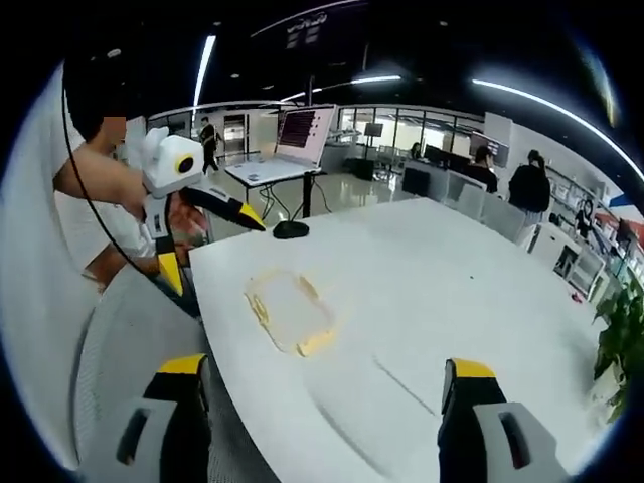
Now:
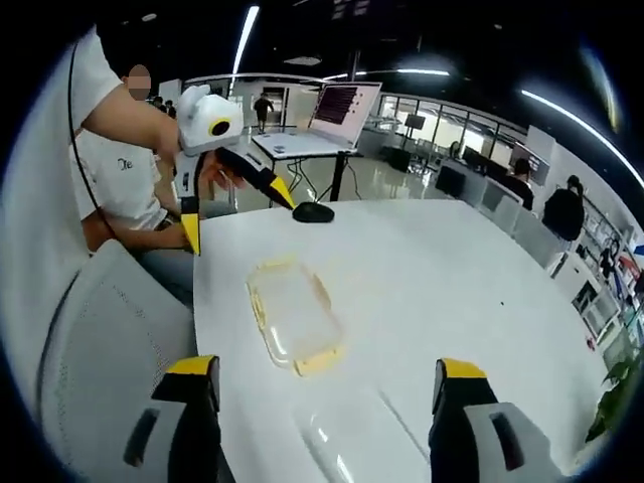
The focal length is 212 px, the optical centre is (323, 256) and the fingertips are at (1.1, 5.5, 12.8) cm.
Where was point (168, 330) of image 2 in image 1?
[184, 336]
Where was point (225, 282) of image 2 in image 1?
[224, 295]
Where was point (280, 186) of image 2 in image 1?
[251, 213]
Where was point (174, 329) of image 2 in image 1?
[188, 336]
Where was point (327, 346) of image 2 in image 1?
[322, 330]
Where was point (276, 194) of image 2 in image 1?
[249, 221]
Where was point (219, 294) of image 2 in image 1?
[222, 304]
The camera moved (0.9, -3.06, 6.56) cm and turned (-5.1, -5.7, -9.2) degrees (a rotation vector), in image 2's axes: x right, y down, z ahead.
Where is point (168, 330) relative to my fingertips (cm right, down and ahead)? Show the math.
Match in image 1: (184, 336)
Lens distortion: too large to triangulate
Estimated depth ≈ 20.9 cm
Right of the camera ≈ -20.0 cm
Down from the camera ≈ 9.6 cm
From the fingertips = (right, down, depth) - fingertips = (-20.0, 9.6, 20.9) - (1.1, 5.5, 12.8) = (-21.1, 4.1, 8.1) cm
Between the fingers? no
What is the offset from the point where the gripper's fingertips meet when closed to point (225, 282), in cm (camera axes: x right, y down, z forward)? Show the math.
Match in image 1: (224, 295)
Lens distortion: too large to triangulate
Estimated depth ≈ 32.6 cm
Right of the camera ≈ -16.2 cm
Down from the camera ≈ 4.3 cm
From the fingertips = (right, down, depth) - fingertips = (-16.2, 4.3, 32.6) - (1.1, 5.5, 12.8) = (-17.3, -1.2, 19.8) cm
Between the fingers? no
